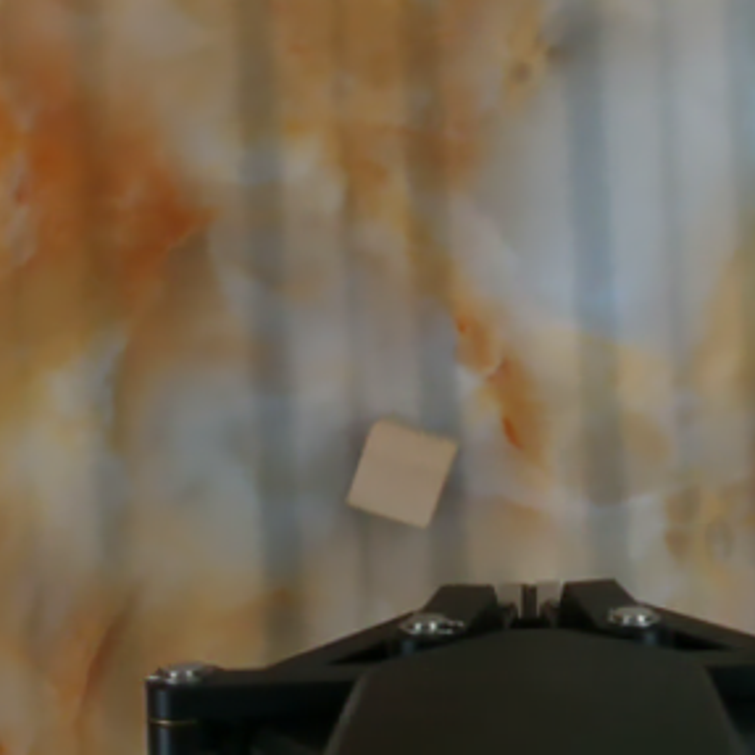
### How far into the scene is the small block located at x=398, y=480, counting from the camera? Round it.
0.27 meters.

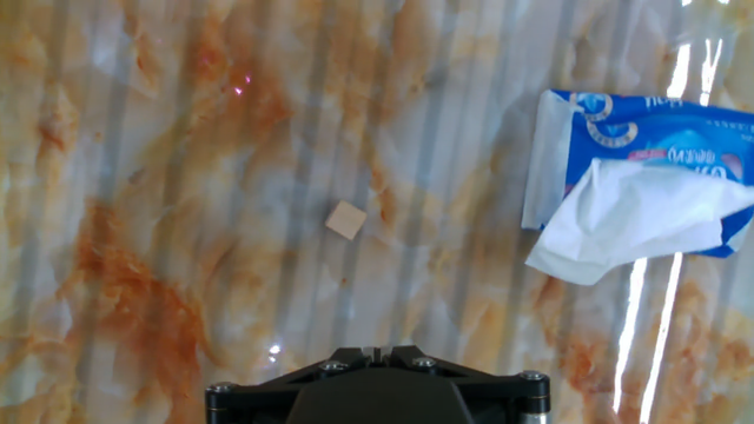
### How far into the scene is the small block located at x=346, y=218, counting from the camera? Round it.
0.34 meters.

